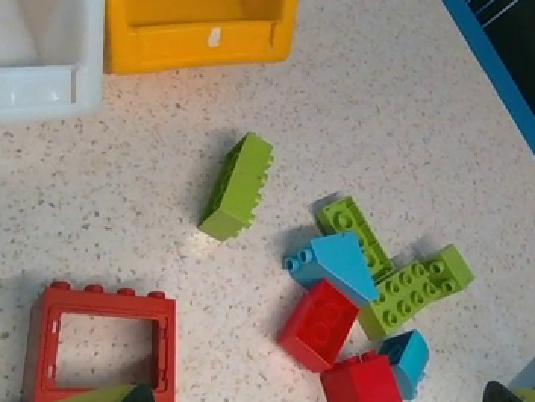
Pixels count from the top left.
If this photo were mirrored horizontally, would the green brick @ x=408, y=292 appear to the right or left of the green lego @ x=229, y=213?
left
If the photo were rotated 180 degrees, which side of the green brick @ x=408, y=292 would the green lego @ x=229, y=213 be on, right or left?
right
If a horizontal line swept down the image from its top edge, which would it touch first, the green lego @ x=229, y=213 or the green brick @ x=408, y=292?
the green lego
